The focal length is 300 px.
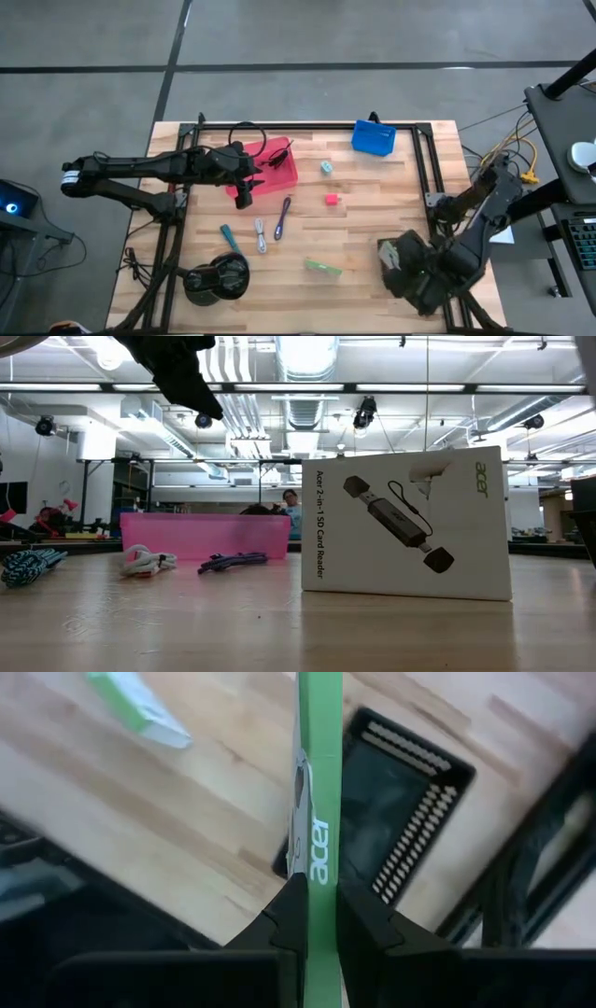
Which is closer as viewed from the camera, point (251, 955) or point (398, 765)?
point (251, 955)

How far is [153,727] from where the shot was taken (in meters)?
0.23

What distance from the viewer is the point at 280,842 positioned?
0.31 meters

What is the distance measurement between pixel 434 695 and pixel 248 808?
20.9 centimetres

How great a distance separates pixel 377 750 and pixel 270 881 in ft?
0.55

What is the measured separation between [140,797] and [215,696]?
0.421 feet

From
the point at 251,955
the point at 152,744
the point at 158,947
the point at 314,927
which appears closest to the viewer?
the point at 251,955

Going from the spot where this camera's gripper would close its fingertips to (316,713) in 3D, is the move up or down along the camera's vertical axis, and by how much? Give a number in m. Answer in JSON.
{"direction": "up", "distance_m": 0.057}

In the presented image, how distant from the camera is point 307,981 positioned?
9.2 cm

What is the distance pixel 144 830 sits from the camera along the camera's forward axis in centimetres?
32.1

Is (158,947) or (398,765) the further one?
(158,947)

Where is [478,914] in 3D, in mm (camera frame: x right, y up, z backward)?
(176, -71, -292)

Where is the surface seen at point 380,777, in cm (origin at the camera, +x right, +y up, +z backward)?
(8.1, 6.1, -29.5)

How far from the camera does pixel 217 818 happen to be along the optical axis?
0.31 metres

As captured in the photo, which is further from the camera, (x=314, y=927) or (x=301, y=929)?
(x=314, y=927)

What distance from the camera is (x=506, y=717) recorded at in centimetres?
28.4

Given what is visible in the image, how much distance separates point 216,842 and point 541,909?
32.5cm

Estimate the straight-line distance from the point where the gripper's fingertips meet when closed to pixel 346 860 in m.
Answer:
0.20

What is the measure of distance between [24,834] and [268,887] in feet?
0.82

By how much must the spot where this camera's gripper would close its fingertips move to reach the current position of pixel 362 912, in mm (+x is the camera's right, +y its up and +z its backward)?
(6, 1, 32)

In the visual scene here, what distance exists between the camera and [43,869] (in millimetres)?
321

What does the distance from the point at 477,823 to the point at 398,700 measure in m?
0.14

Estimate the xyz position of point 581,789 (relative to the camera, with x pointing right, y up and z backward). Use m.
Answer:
(0.258, 0.047, -0.274)

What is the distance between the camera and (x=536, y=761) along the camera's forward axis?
0.947 feet

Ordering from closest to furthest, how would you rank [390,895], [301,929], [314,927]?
[301,929] → [314,927] → [390,895]

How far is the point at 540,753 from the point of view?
11.31 inches

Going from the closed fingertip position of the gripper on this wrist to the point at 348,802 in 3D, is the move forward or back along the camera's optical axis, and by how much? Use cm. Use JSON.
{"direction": "forward", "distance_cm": 19.1}
